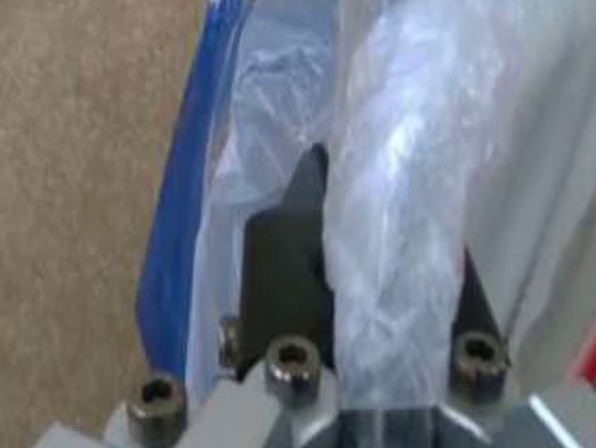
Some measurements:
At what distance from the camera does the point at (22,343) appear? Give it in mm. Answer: approx. 393 mm
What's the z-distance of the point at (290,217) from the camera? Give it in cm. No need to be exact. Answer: approx. 12 cm
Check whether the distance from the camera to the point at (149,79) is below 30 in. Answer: yes
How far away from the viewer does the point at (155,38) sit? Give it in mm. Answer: approx. 479 mm
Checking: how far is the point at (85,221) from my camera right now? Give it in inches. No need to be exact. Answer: approx. 17 in
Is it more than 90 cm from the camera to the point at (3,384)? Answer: no
